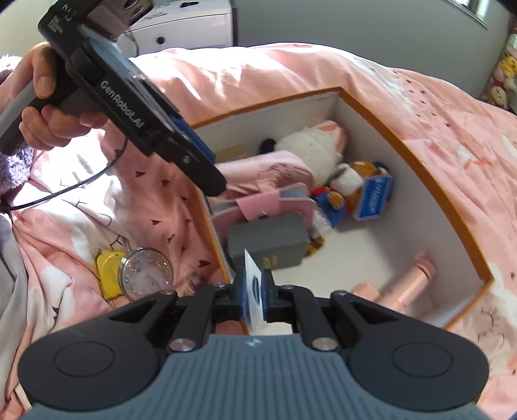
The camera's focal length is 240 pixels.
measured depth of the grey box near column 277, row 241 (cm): 22.1
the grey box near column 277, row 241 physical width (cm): 7.5
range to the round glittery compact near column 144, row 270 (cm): 25.9
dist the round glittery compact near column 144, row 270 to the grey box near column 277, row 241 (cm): 16.0
